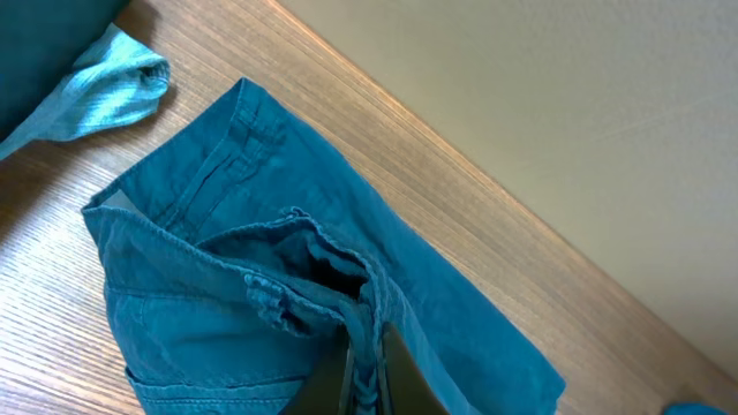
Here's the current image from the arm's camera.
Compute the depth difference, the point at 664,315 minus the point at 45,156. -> Depth difference is 376 millimetres.
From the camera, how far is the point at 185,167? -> Somewhere near 289 millimetres.
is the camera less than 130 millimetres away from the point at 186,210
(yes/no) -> no
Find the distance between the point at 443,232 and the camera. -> I'd estimate 426 millimetres.
